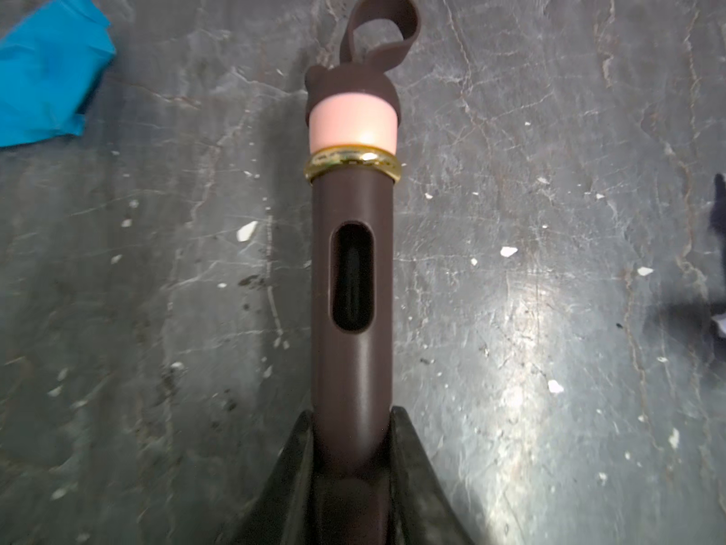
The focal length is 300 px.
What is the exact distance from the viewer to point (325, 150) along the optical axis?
0.08m

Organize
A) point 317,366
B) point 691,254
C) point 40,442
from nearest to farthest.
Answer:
point 317,366 < point 40,442 < point 691,254

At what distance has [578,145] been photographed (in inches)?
5.20

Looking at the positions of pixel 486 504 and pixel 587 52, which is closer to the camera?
pixel 486 504

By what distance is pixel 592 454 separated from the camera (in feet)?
0.39

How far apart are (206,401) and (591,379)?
5.67 inches

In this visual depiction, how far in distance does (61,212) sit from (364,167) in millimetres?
123

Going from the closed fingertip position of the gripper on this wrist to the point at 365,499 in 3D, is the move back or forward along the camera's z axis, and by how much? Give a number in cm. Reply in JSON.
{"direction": "back", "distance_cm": 2.1}

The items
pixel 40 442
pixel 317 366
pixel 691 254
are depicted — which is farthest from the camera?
pixel 691 254

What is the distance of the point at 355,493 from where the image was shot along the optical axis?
0.07 meters

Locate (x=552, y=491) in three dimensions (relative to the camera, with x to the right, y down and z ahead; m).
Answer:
(0.068, 0.073, 0.115)

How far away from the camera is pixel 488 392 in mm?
118

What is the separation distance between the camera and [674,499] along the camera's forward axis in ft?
0.39

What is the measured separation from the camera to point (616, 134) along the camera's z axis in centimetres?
13.4

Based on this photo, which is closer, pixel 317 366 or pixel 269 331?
pixel 317 366

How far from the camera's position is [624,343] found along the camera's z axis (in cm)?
12.3

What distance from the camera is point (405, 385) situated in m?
0.12

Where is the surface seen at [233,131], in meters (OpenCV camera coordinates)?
(-0.054, -0.055, 0.122)

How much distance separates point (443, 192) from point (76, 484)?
166mm

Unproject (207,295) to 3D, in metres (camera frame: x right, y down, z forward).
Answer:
(-0.059, 0.008, 0.114)

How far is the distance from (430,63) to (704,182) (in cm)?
12.7

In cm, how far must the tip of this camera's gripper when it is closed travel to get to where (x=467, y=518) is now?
5.5

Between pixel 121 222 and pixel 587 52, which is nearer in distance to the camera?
pixel 121 222

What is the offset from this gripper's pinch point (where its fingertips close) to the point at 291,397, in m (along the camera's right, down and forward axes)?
(-0.022, -0.004, 0.016)

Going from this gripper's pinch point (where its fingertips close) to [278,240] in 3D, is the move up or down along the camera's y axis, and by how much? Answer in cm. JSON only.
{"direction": "up", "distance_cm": 5.9}

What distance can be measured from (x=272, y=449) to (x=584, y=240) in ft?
0.47

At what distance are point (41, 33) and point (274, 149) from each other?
3.76 inches
